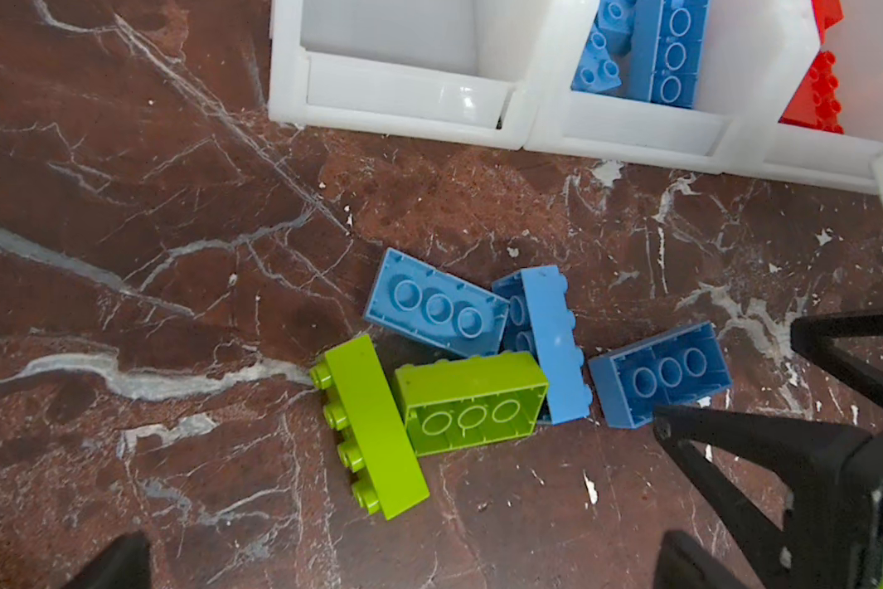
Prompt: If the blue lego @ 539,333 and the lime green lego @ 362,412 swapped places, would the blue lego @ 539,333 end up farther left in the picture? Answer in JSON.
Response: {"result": "yes"}

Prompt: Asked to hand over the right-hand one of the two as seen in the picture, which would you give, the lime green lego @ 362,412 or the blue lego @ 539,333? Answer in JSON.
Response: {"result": "the blue lego"}

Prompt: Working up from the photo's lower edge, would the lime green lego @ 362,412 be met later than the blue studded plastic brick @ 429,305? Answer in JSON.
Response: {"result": "no"}

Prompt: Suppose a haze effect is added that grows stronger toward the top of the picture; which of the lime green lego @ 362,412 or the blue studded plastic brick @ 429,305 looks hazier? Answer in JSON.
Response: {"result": "the blue studded plastic brick"}

